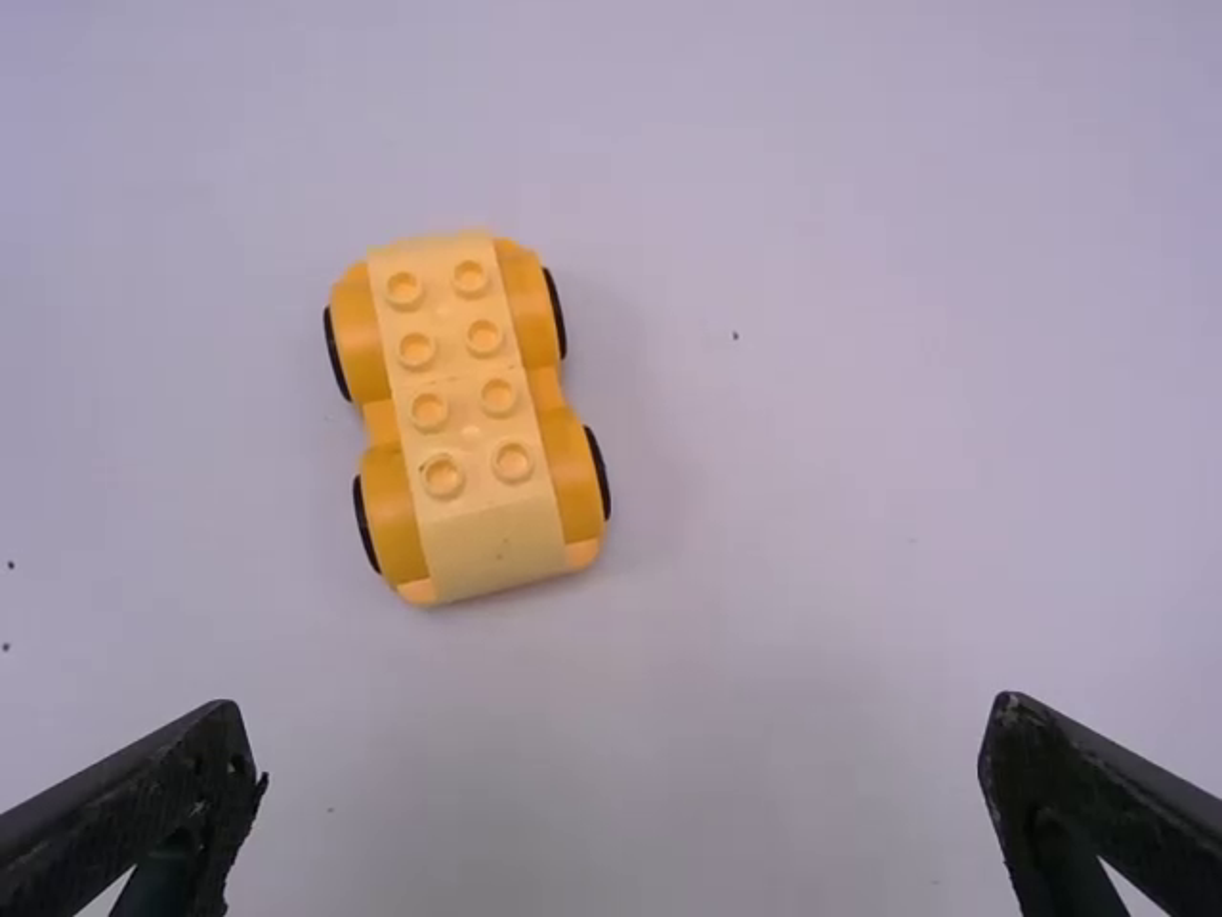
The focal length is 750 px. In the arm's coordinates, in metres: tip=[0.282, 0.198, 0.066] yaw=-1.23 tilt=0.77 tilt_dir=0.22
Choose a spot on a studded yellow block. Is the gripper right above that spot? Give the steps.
Studded yellow block: pixel (482, 495)
Spot straight below the gripper: (575, 726)
Gap right in the image ≈ -0.023 m
Gap up in the image ≈ 0.051 m
Image right, in the arm's axes = (cos(yaw), sin(yaw)) = (cos(-1.23), sin(-1.23)) = (0.334, -0.942)
Image up, in the arm's axes = (-sin(yaw), cos(yaw)) = (0.942, 0.334)
Move = gap right × image right + gap up × image up = -0.023 × (0.334, -0.942) + 0.051 × (0.942, 0.334) = (0.040, 0.039) m
New position = tip + move = (0.282, 0.198) + (0.040, 0.039) = (0.322, 0.237) m
Length of the move = √(0.040² + 0.039²) = 0.056 m
Lined up (within 0.02 m)? 0.056 ≥ 0.02, so no
